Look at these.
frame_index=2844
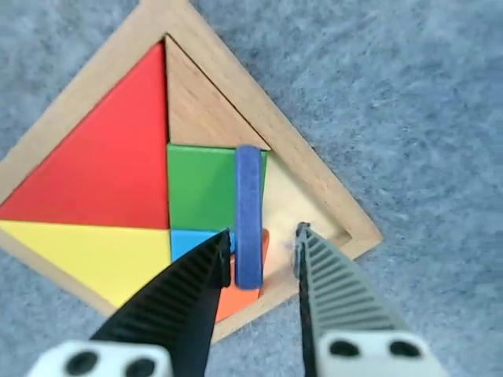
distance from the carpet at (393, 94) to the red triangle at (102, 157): 10.6 centimeters
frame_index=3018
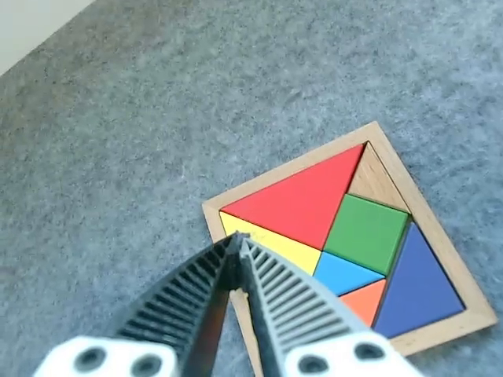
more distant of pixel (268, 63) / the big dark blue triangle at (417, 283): pixel (268, 63)
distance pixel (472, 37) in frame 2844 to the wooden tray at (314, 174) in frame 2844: 6.8 centimeters
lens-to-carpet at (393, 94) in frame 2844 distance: 12.6 centimeters
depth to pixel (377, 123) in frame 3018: 21.7 centimeters
